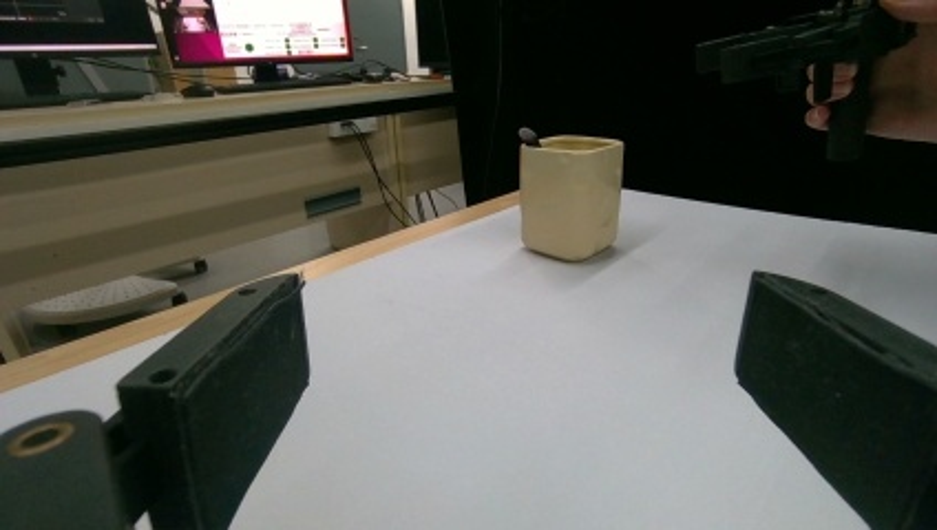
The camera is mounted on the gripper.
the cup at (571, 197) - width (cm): 9.7
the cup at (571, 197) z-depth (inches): 17.4
